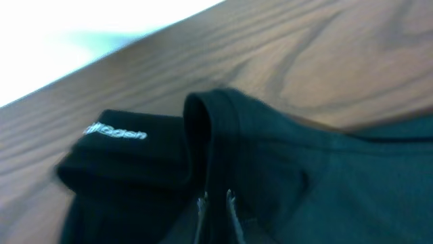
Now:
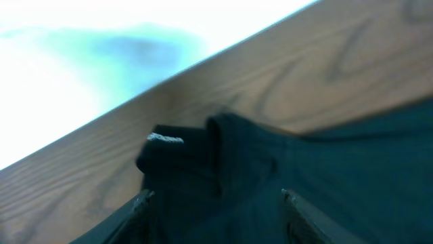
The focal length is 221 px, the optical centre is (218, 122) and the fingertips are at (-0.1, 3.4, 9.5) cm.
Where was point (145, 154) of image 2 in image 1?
[74, 161]
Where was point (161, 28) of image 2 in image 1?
out of view
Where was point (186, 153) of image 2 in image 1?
[149, 158]
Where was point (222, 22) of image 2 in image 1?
out of view
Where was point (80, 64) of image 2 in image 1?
out of view
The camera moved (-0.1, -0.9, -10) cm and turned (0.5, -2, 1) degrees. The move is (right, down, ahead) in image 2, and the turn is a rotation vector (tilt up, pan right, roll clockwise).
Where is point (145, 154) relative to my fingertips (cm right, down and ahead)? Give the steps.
In image 1: (74, 161)
Lens distortion: small
Corrected for the turn = (74, 161) rotated by (-0.5, 2, -1) degrees = (85, 165)
Parallax in x = 85 - 145 = -60 px
Pixels from centre = 85 - 218 = -133 px
Depth = (focal length · move right - pixels from centre · move ahead) / parallax = (221 · (-0.1) - (-133) · (-10)) / (-60) = (-22.1 - 1330) / (-60) = -1352.1 / (-60) = 22.5 cm
Right of the camera = (x - centre x) · depth / focal length = (145 - 218) · 22.5 / 221 = -7.4 cm
Down from the camera = (y - centre y) · depth / focal length = (154 - 122) · 22.5 / 221 = 3.3 cm
Offset = (right, down, depth) - fingertips = (-7.4, 3.3, 22.5) - (-0.1, 3.4, 9.5) = (-7.3, -0.1, 13.0) cm
If I closed now, would that point be between the fingertips? no
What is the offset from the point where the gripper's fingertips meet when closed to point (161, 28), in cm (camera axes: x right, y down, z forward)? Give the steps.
In image 1: out of view, so can't triangulate
Estimated depth ≈ 26.8 cm
Right of the camera = (x - centre x) · depth / focal length = (161 - 218) · 26.8 / 221 = -6.9 cm
Down from the camera = (y - centre y) · depth / focal length = (28 - 122) · 26.8 / 221 = -11.4 cm
Offset = (right, down, depth) - fingertips = (-6.9, -11.4, 26.8) - (-0.1, 3.4, 9.5) = (-6.8, -14.8, 17.3) cm
If I closed now, would that point be between the fingertips? no
